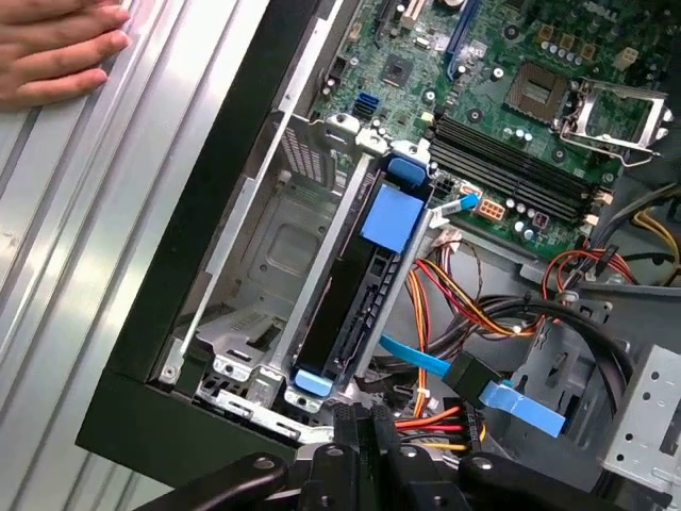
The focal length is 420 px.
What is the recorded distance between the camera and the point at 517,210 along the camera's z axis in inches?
12.72

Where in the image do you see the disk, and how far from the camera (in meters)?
(355, 298), 0.195 meters

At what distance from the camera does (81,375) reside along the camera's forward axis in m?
0.35

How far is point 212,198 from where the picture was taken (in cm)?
17.5

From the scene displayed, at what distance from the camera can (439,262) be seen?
12.67 inches

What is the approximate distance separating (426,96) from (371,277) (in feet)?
0.66

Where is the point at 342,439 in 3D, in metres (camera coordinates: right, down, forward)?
(0.000, 0.052, 0.121)

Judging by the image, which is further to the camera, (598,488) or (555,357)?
(555,357)

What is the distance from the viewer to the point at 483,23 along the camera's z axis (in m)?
0.34

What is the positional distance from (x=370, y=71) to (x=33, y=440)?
1.337ft

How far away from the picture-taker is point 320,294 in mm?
199

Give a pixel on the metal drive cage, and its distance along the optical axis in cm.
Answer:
(265, 245), 34.4 cm

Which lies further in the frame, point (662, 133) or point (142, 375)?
point (662, 133)

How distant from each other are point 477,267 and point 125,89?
327 millimetres

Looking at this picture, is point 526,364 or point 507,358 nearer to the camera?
point 526,364

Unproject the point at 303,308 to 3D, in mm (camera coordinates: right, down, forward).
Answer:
(-17, 22, 194)

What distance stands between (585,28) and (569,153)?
4.06 inches

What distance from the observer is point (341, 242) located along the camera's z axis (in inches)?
7.91

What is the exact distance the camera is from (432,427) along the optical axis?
0.17 meters
